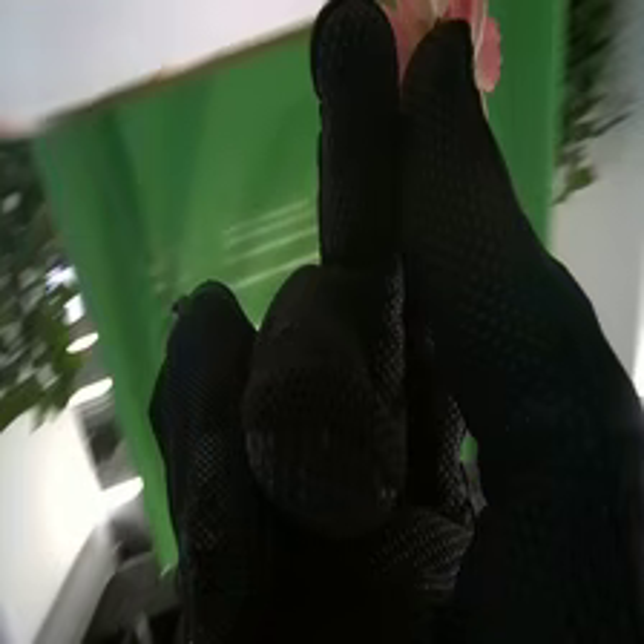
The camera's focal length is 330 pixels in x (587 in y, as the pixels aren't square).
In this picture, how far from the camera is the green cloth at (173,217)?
Somewhere near 1.29 meters.
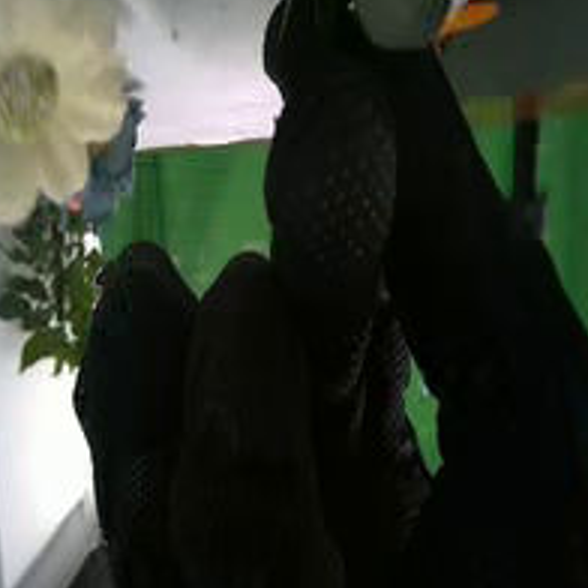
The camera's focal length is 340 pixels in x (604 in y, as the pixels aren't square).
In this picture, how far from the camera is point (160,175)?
Somewhere near 1.33 meters.
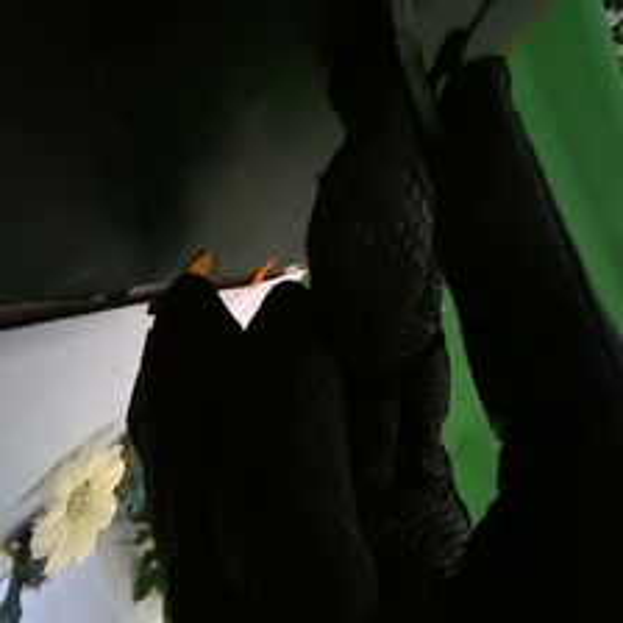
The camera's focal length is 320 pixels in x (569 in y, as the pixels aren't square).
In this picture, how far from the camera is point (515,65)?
Somewhere near 1.18 meters.
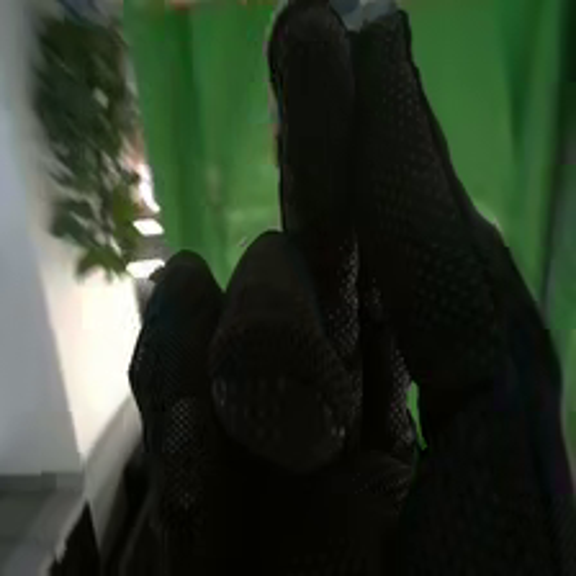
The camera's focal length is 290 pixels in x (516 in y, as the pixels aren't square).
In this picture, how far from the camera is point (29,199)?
Somewhere near 2.23 meters.
